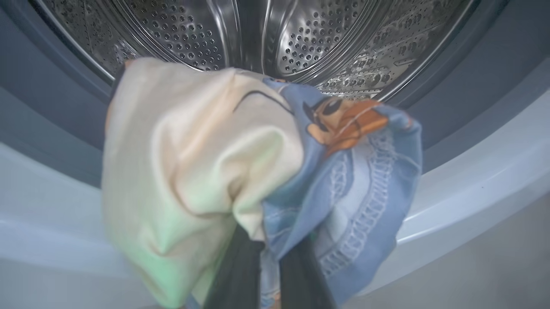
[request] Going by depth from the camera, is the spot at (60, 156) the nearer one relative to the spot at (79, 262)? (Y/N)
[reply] Y
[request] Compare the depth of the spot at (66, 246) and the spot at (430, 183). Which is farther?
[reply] the spot at (430, 183)
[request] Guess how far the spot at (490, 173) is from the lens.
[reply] 15.7 centimeters
